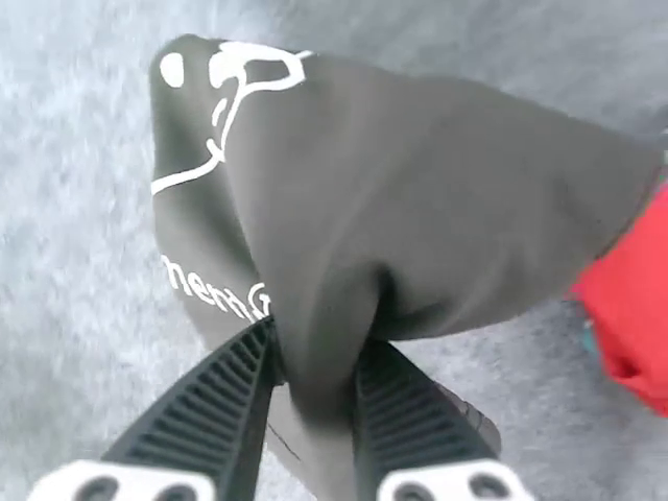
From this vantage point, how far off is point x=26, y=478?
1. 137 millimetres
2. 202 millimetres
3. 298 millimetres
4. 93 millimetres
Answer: 3. 298 millimetres
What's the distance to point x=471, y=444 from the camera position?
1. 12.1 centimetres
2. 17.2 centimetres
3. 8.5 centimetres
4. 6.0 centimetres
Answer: 3. 8.5 centimetres
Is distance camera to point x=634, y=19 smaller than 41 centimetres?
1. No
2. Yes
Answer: 2. Yes
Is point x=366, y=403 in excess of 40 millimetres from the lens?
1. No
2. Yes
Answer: 2. Yes
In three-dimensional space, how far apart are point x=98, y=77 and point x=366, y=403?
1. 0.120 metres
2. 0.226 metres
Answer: 2. 0.226 metres
